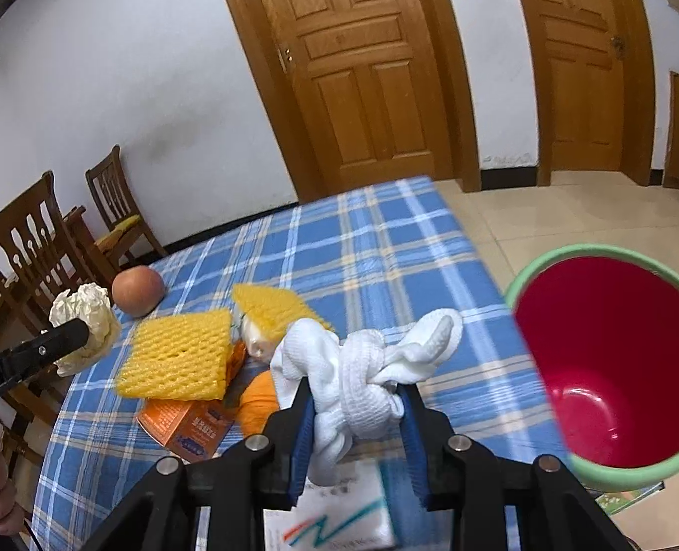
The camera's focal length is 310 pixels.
- Figure out whether pixel 273,221 or pixel 594,469 is nearer the camera.
- pixel 594,469
- Figure out whether pixel 284,142 or the knotted white cloth at 360,366 is nearer the camera.
- the knotted white cloth at 360,366
- Figure out whether pixel 450,201 or pixel 115,306 is nearer the camera.
- pixel 115,306
- Figure out whether pixel 555,167 or pixel 443,458 is nearer the camera.
- pixel 443,458
- Distance from pixel 555,167 to the knotted white cloth at 360,366?
- approximately 81.1in
